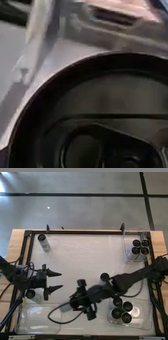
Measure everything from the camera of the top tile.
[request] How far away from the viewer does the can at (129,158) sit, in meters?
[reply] ~0.086 meters
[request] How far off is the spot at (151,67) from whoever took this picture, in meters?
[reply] ~0.091 meters
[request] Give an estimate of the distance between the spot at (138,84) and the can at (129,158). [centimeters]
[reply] ~1.9 centimeters
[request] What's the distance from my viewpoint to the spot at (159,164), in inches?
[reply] ~3.3 inches
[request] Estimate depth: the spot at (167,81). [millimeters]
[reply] ~90 millimeters
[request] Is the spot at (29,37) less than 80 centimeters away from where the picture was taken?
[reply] yep
